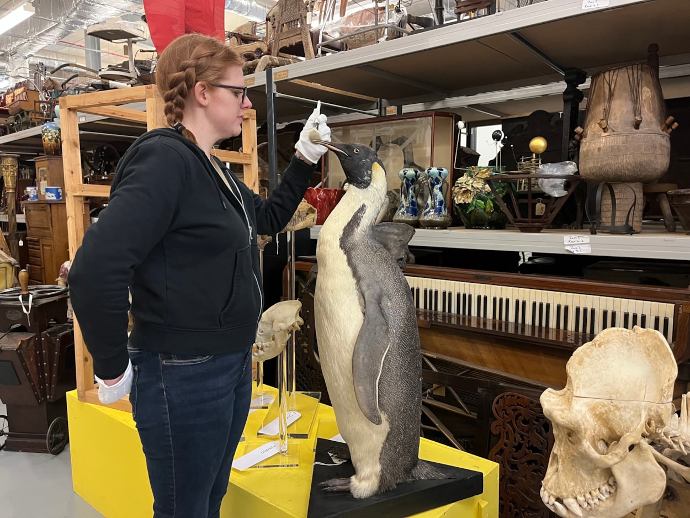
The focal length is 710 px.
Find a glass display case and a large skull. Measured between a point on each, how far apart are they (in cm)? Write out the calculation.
Glass display case: at (397, 143), depth ≈ 332.9 cm
Large skull: at (276, 328), depth ≈ 240.0 cm
Difference across the image ≈ 92.1 cm
Depth difference = 332.9 − 240.0 = 92.9 cm
Total distance = √(difference across the image² + depth difference²) = √(92.1² + 92.9²) = 130.8 cm
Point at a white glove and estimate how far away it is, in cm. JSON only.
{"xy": [314, 134], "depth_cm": 221.7}
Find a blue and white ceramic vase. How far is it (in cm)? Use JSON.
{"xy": [436, 200], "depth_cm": 304.1}
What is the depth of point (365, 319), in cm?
207.6
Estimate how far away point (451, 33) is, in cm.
269.4
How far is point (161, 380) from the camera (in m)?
1.90
